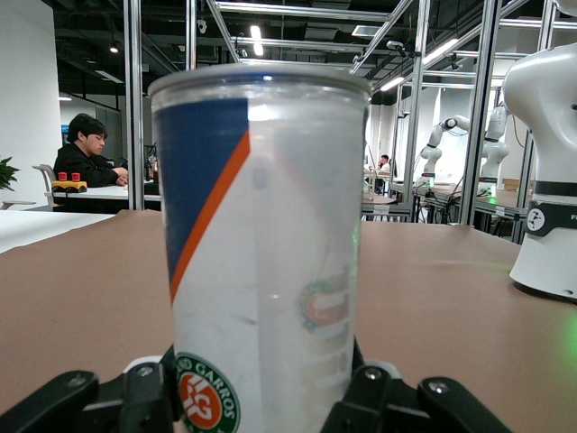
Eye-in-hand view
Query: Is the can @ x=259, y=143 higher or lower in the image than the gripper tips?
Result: higher
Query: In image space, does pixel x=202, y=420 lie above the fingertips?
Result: no
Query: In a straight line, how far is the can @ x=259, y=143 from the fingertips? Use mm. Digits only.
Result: 111
